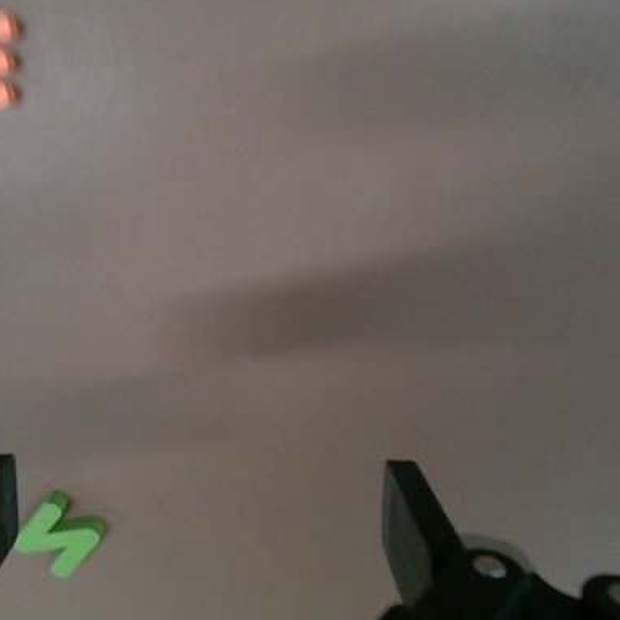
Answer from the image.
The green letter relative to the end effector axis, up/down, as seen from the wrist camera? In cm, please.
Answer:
Down by 7.2 cm.
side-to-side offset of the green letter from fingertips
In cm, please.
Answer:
Left by 6.9 cm.
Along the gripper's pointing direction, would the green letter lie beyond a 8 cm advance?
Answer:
Yes.
